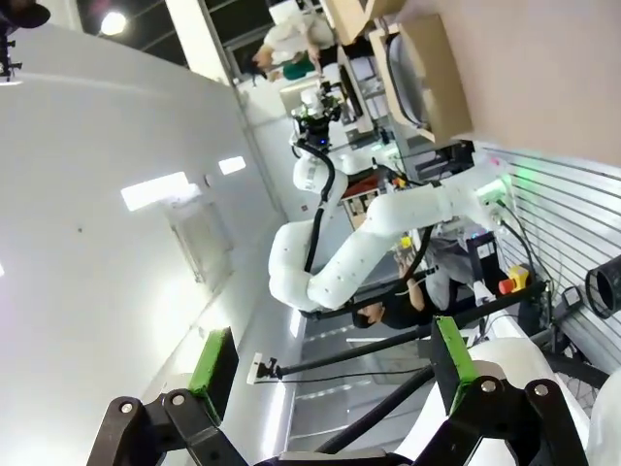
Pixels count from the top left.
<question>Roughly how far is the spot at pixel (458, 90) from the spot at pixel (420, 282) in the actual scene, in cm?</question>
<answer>224.1cm</answer>
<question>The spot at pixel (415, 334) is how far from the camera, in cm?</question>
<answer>63.0cm</answer>
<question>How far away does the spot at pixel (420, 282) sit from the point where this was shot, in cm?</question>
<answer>266.3cm</answer>
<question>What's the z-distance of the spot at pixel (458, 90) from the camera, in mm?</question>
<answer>588mm</answer>
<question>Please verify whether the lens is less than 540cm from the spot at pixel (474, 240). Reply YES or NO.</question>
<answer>YES</answer>
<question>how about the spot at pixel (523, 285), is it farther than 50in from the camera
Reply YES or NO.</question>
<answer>NO</answer>
